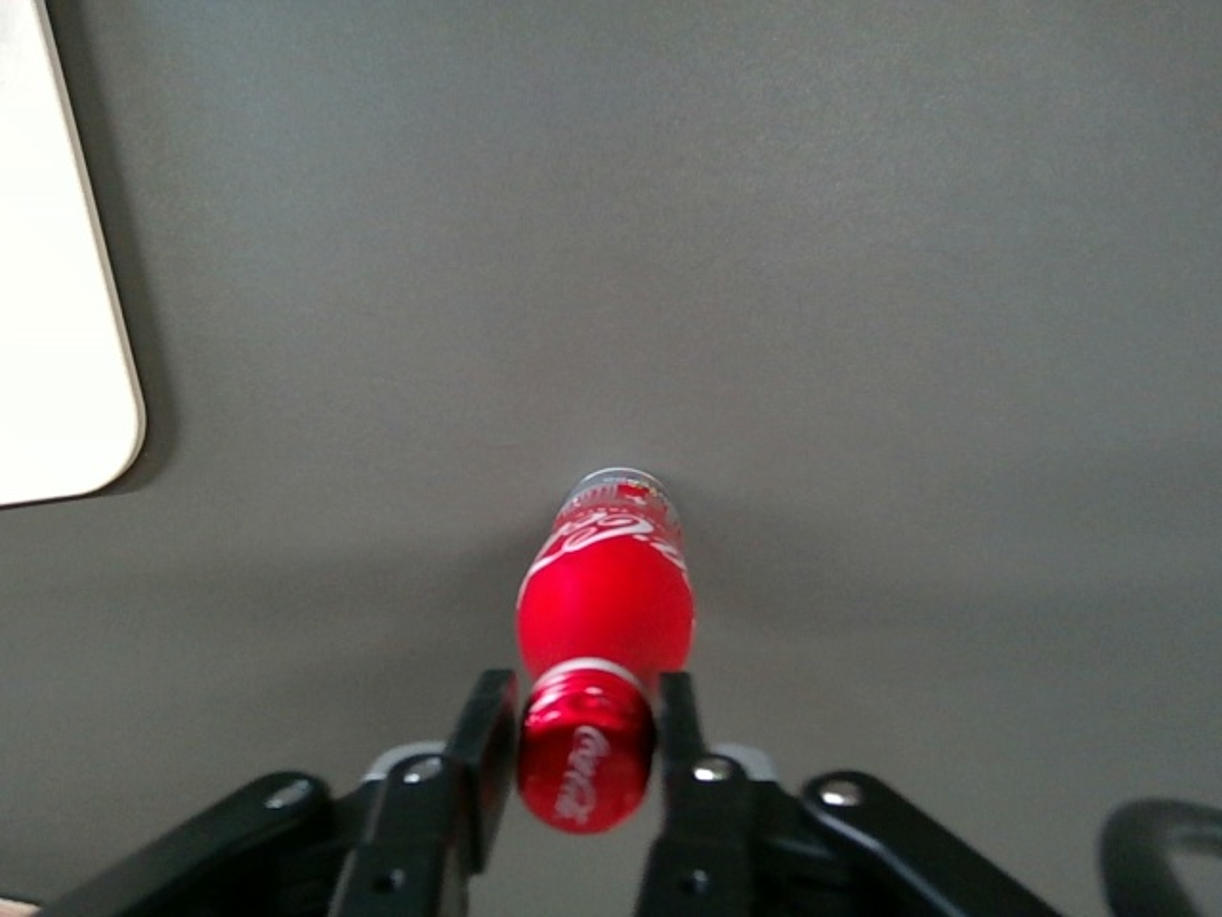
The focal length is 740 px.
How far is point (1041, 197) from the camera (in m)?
0.295
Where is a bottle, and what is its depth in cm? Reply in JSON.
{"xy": [604, 600], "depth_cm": 17.4}
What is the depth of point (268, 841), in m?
0.096
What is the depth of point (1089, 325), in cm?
30.4
